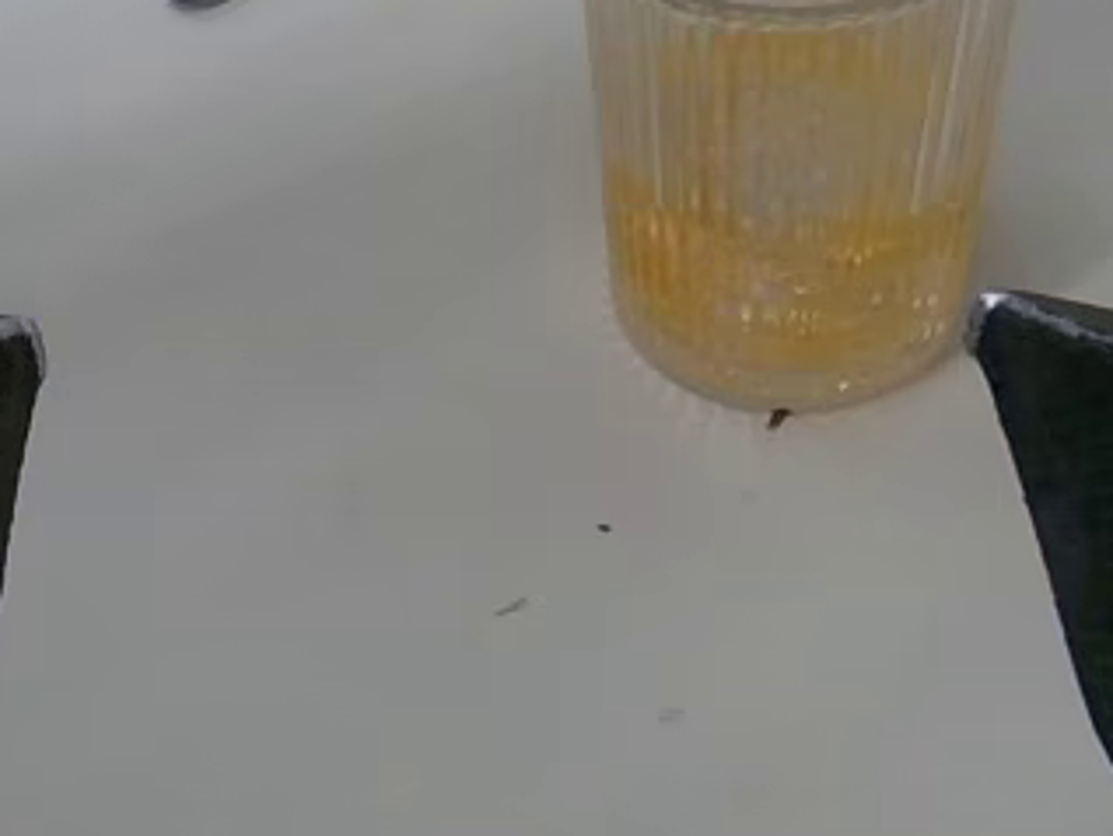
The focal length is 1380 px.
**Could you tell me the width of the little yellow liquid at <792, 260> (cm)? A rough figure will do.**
6 cm or so.

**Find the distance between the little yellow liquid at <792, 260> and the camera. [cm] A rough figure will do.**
About 24 cm.

